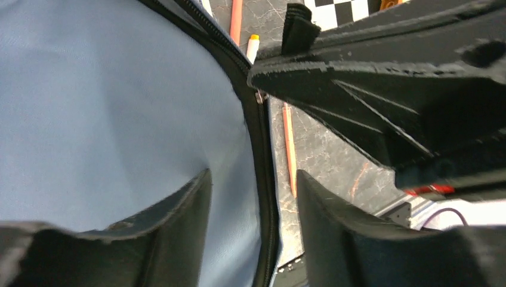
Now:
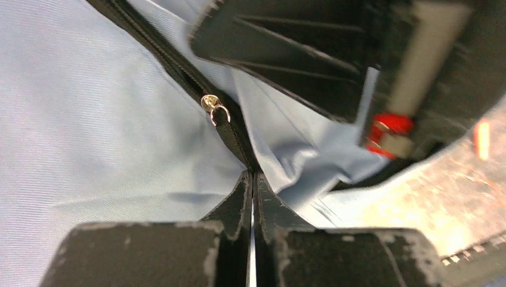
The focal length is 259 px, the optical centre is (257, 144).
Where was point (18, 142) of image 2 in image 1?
out of view
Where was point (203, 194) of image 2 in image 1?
hidden
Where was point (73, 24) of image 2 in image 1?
out of view
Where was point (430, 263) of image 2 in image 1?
on the gripper
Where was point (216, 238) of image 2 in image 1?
on the gripper
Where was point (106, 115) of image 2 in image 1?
out of view
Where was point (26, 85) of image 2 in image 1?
out of view
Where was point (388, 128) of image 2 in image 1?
moved
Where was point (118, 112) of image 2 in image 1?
out of view
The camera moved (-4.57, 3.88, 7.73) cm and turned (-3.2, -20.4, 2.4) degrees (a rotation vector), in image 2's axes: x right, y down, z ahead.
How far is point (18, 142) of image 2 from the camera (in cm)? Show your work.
Match in image 1: out of view, so can't triangulate
Estimated depth ~ 12.9 cm
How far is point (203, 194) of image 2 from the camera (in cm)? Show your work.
Match in image 1: hidden, so can't triangulate
Estimated depth ~ 16.7 cm
